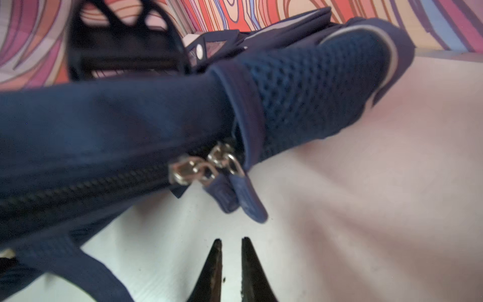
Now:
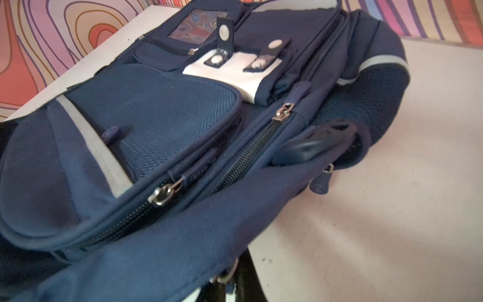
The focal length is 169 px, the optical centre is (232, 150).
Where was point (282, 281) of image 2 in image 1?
out of view
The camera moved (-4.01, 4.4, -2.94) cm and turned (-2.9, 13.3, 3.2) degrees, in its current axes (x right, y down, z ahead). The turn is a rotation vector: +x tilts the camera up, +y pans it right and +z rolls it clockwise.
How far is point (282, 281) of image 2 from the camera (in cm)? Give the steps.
Same point in image 1: out of view, so can't triangulate
Estimated depth ≈ 13.2 cm
